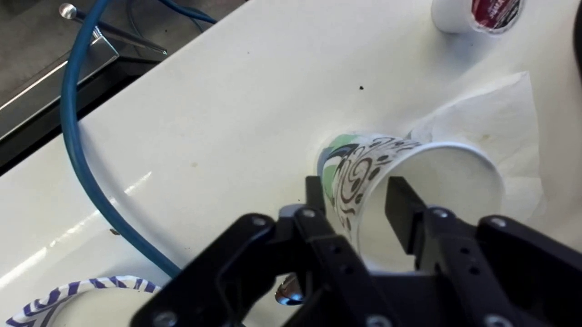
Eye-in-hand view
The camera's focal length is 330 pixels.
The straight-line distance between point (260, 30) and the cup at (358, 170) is 12.4 centimetres.
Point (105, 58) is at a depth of 26.6 centimetres.
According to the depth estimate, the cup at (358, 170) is 18.4 centimetres from the camera.
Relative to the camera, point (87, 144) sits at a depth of 22.7 centimetres.
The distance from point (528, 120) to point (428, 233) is 25.1 centimetres.
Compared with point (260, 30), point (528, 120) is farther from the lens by 6.5 centimetres.
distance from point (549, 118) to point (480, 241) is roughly 27.8 centimetres
